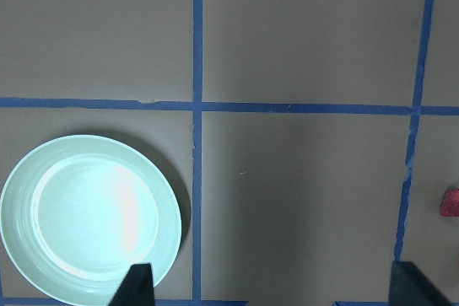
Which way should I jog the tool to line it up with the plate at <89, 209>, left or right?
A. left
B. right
A
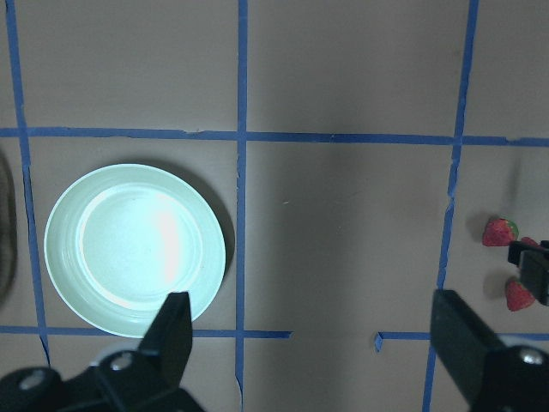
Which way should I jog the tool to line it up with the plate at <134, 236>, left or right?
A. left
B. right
A
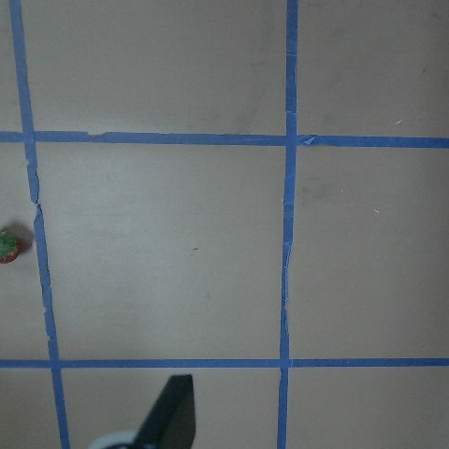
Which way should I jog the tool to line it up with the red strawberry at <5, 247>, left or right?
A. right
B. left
B
